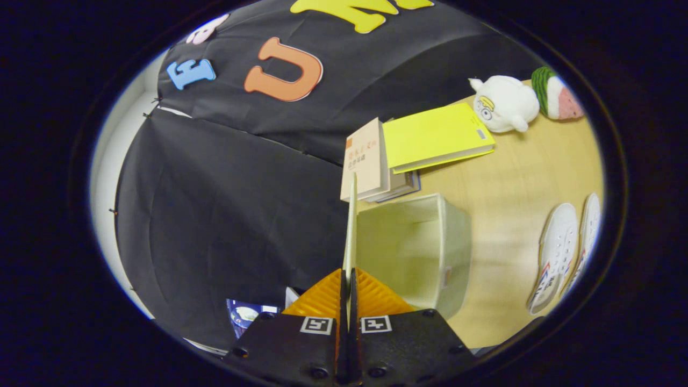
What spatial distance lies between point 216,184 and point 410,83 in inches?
38.23

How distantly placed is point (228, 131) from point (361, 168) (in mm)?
718

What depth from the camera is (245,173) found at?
0.728 meters

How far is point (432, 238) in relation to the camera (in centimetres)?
35.5

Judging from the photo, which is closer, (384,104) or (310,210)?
(384,104)

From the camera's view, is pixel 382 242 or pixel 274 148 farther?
pixel 274 148

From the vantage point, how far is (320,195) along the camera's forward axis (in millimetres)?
914

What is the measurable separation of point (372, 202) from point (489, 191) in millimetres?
376

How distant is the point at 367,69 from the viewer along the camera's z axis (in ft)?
1.364

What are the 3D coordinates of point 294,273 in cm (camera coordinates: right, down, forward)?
(-31.6, 50.1, 87.5)

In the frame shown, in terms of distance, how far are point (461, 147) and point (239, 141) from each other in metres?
0.896

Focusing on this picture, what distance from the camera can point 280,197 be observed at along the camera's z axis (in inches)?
32.24

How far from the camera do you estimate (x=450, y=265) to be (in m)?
0.190

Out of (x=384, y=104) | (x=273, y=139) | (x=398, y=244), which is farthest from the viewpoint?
(x=273, y=139)

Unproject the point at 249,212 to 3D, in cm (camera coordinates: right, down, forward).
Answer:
(-48.9, 8.1, 75.1)

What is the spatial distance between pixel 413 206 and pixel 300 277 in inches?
35.10

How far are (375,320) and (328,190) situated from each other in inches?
34.89

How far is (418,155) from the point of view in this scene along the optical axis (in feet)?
1.180

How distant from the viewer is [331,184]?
93.6 centimetres

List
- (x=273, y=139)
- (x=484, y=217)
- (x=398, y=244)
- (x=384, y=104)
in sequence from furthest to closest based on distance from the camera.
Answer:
1. (x=273, y=139)
2. (x=384, y=104)
3. (x=398, y=244)
4. (x=484, y=217)

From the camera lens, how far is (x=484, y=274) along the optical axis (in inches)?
9.13

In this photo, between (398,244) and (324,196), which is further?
(324,196)

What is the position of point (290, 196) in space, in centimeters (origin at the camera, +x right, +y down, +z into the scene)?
(-29.5, -0.4, 84.1)
